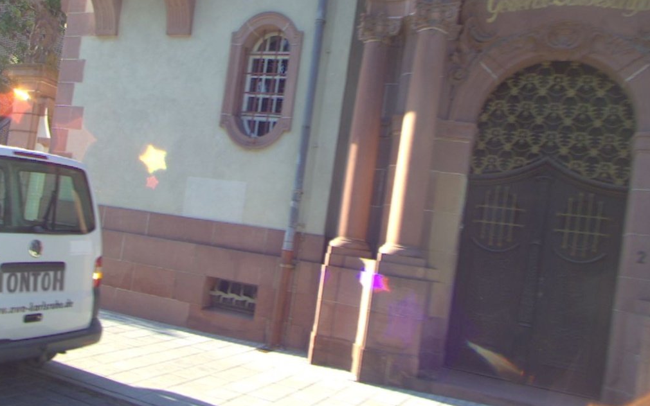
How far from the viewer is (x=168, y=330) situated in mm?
8400

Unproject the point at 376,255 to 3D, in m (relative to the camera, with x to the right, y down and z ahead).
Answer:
(0.59, 0.62, 7.80)

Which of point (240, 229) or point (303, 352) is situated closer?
point (303, 352)

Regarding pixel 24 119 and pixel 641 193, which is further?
pixel 24 119

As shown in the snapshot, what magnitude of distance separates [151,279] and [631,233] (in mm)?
5953

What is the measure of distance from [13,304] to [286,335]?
4.14 metres

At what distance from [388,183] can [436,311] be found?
5.13 ft

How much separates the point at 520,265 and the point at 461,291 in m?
0.72

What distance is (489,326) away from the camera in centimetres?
790

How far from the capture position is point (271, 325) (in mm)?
8203

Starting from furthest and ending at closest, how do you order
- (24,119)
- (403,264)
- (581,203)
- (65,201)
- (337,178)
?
(24,119) → (337,178) → (581,203) → (403,264) → (65,201)

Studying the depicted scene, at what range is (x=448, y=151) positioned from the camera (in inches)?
308

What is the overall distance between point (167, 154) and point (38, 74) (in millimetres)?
4614

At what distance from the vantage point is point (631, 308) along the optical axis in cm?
711

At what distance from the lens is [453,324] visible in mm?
8010

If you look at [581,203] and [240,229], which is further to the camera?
[240,229]

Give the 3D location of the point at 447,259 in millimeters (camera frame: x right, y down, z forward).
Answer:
(1415, 648, 7743)

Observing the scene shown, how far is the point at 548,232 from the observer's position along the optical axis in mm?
7850

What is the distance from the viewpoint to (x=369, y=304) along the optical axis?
23.4ft

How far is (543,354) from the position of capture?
767 centimetres

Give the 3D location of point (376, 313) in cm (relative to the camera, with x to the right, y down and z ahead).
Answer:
(54, 116, 699)

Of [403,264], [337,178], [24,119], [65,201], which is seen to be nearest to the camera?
[65,201]

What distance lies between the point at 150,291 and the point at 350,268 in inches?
122
